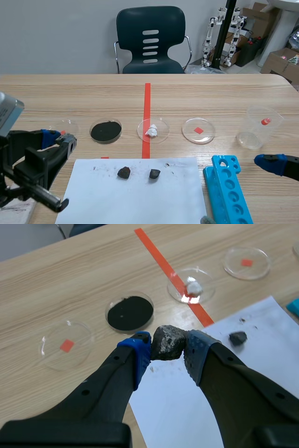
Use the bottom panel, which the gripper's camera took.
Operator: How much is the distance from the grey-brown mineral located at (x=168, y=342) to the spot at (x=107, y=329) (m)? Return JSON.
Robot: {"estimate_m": 0.216}
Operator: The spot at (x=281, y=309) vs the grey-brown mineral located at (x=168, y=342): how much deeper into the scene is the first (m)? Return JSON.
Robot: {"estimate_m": 0.188}
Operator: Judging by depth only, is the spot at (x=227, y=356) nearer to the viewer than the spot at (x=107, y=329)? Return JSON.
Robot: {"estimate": true}
